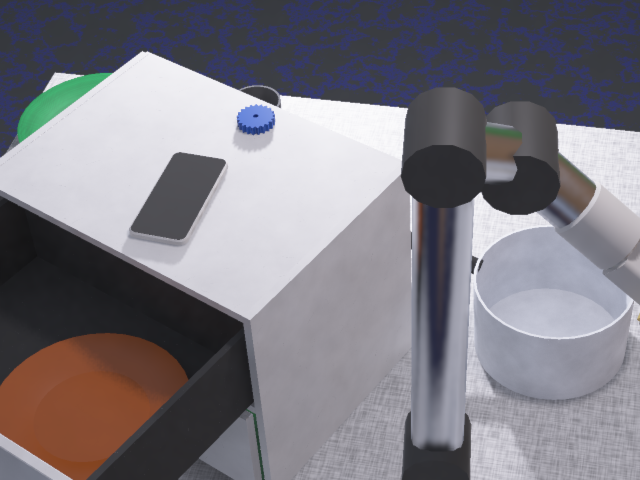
How far back from the lens is the pot seen at (547,305)? Use a full sentence.
The pot seen at (547,305) appears at a camera distance of 1.88 m.
the camera and the plate seen at (86,398) less than 2.3 m apart? (yes/no)
Yes.
Distance of point (58,232) from the lens? Use a full sentence.
Point (58,232) is at a depth of 1.70 m.
How far into the scene is the phone seen at (179,198), counting from the camera? Use a full sentence.
The estimated depth of the phone seen at (179,198) from the camera is 1.60 m.
